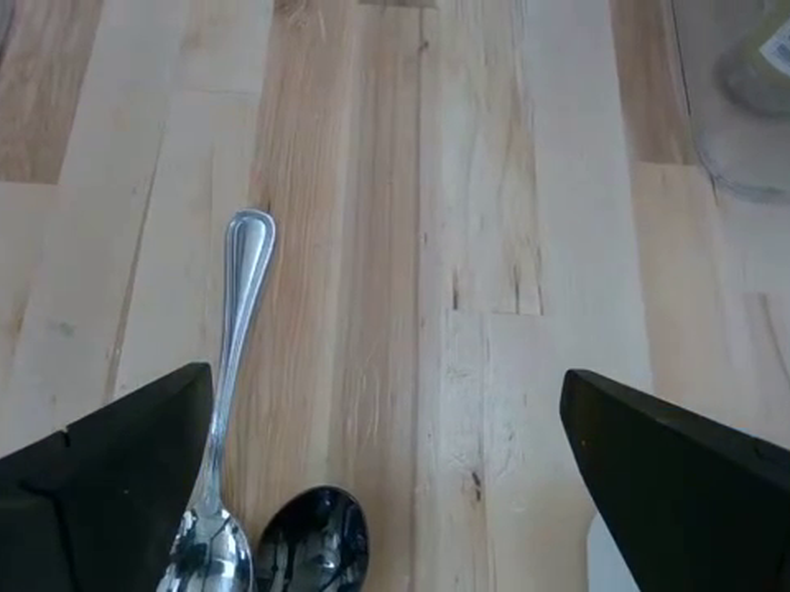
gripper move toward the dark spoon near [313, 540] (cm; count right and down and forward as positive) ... -2.0, +8.3, +4.4
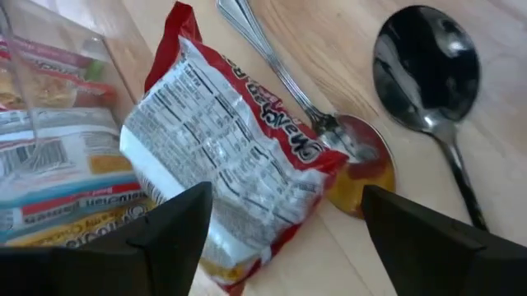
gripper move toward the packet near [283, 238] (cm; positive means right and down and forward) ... -0.1, +3.3, +1.3
